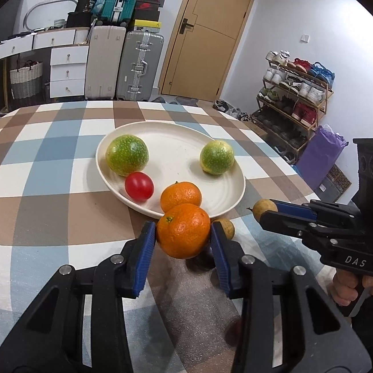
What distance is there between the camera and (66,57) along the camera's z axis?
3.281 feet

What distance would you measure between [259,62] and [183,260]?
2.605 m

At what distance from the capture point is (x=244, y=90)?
2.173 meters

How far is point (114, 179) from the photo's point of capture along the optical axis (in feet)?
0.737

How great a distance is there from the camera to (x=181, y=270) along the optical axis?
0.556 feet

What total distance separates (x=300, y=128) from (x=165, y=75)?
1825 mm

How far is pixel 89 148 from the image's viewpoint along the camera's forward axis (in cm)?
26.3

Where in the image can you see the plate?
(233, 198)

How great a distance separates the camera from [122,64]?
133.0 centimetres

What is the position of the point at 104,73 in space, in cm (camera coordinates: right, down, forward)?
(-79.9, -109.6, 132.4)

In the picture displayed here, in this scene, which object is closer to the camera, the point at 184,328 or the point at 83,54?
the point at 184,328

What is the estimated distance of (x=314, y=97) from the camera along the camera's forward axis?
1136 mm

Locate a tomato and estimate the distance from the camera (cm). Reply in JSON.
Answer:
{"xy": [139, 185], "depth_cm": 19.7}

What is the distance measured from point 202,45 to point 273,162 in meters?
2.344

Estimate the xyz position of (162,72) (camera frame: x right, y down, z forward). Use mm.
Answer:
(-317, -1535, 2008)

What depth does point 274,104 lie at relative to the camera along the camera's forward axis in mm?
1584

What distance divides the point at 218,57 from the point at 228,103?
29.79 inches

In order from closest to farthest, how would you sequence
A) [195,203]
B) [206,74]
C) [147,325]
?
[147,325] → [195,203] → [206,74]

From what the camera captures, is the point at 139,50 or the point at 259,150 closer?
the point at 259,150
